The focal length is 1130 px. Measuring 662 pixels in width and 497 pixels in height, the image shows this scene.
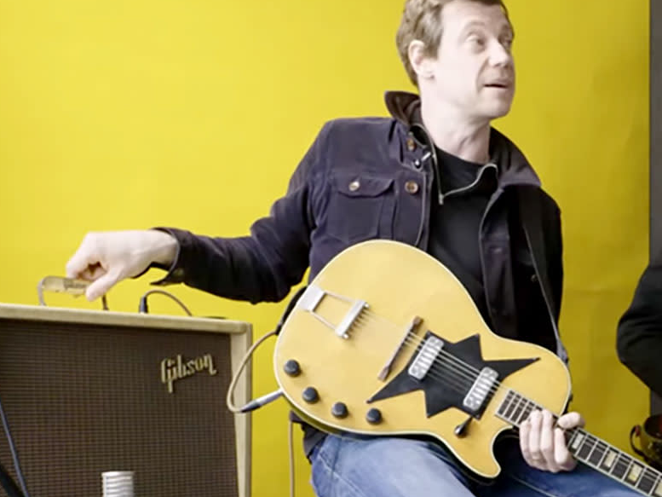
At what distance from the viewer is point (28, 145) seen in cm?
287

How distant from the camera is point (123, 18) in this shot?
2974mm

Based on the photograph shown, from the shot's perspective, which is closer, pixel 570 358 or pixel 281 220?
pixel 281 220

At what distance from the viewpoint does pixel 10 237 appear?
283 cm

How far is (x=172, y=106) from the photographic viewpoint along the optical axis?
3005mm

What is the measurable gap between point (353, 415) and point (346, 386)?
0.15ft

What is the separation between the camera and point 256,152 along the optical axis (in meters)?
3.06

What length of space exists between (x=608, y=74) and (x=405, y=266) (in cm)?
163

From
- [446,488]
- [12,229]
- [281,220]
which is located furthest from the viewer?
[12,229]

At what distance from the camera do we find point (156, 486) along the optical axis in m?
2.03

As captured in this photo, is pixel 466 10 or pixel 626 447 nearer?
pixel 466 10

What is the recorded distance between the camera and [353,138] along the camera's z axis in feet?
6.69

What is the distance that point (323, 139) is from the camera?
6.75 ft

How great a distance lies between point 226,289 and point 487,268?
1.48 ft

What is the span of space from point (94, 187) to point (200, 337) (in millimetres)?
905

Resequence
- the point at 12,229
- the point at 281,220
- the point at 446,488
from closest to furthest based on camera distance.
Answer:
the point at 446,488 → the point at 281,220 → the point at 12,229

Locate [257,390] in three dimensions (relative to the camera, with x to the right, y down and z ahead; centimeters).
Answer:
(-19, 38, 299)

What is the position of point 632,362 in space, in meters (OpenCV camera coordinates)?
(0.69, 0.26, 2.58)

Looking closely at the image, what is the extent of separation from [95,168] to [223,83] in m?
0.42

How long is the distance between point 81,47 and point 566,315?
1511 mm

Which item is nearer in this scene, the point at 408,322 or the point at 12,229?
the point at 408,322

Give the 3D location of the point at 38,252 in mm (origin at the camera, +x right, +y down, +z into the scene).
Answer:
(-745, 11, 2856)

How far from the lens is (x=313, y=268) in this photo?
1971mm
